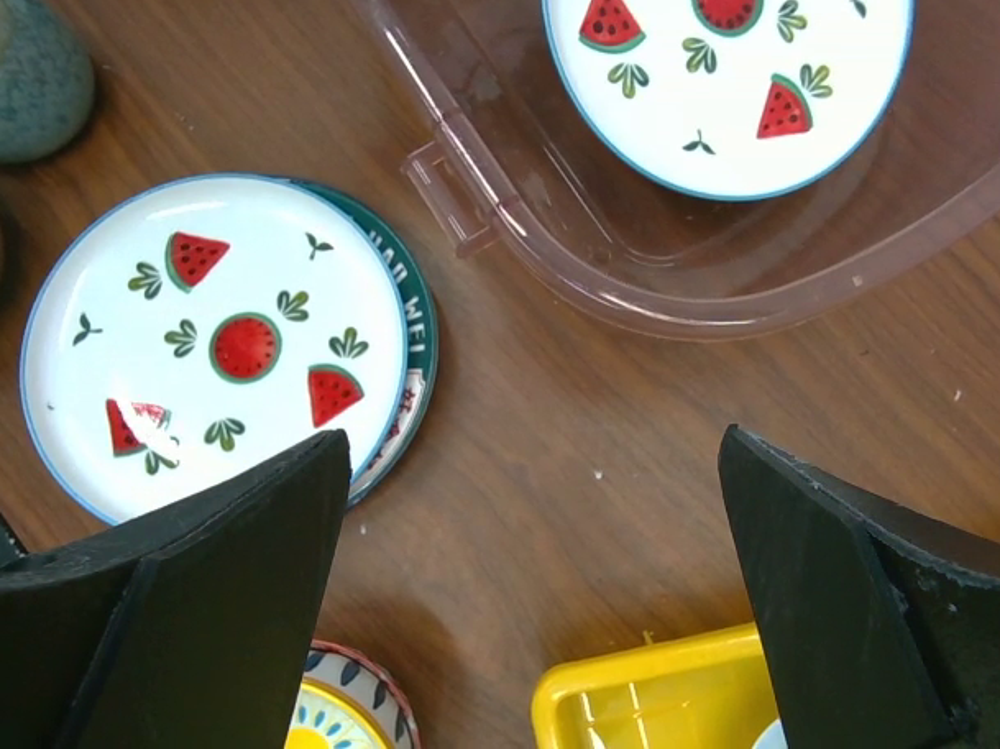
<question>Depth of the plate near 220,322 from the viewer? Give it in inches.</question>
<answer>14.3in</answer>
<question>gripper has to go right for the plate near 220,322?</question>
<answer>no</answer>
